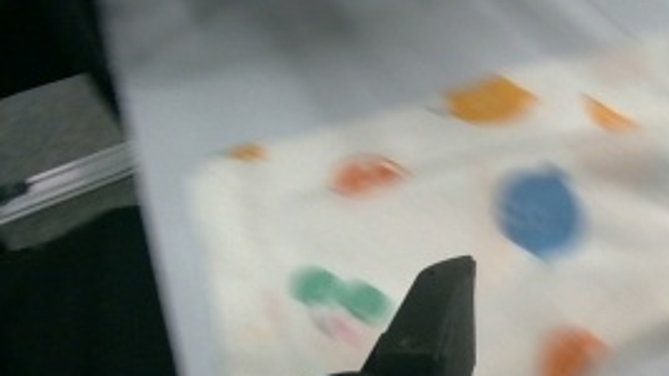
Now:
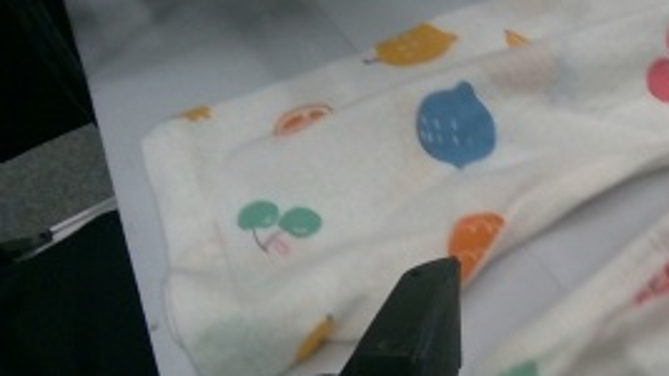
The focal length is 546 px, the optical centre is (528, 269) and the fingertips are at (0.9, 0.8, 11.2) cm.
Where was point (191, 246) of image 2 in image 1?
[242, 318]
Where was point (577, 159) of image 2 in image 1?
out of view
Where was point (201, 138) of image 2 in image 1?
[252, 183]
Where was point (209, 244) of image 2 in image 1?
[261, 316]
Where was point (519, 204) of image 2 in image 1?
[609, 314]
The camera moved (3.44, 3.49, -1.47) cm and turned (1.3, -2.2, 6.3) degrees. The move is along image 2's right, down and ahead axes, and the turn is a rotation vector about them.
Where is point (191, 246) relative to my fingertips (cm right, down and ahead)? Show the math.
Same point in image 1: (242, 318)
Lens distortion: small
With the camera's turn undone = (242, 318) rotated by (-1.3, 2.2, -6.3) degrees = (275, 359)
Shift in y = 359 - 246 = 113 px
Pixels from centre = 359 - 269 = 90 px
Depth = (focal length * move down - pixels from centre * move ahead) / shift = (546 * 3.49 - 90 * (-1.47)) / 113 = (1905.54 - (-132.3)) / 113 = 2037.84 / 113 = 18.0 cm
Right of the camera = (x - centre x) * depth / focal length = (191 - 528) * 18.0 / 546 = -11.1 cm
Down from the camera = (y - centre y) * depth / focal length = (246 - 269) * 18.0 / 546 = -0.8 cm
From the fingertips = (right, down, depth) - fingertips = (-11.1, -0.8, 18.0) - (0.9, 0.8, 11.2) = (-12.0, -1.6, 6.8) cm
Between the fingers? no
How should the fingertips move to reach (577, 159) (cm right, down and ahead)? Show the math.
Same point in image 1: out of view, so can't triangulate
Estimated depth: about 18.3 cm
Right of the camera = (x - centre x) * depth / focal length = (577 - 528) * 18.3 / 546 = 1.6 cm
Down from the camera = (y - centre y) * depth / focal length = (159 - 269) * 18.3 / 546 = -3.7 cm
From the fingertips = (right, down, depth) - fingertips = (1.6, -3.7, 18.3) - (0.9, 0.8, 11.2) = (0.7, -4.5, 7.1) cm
Between the fingers? no
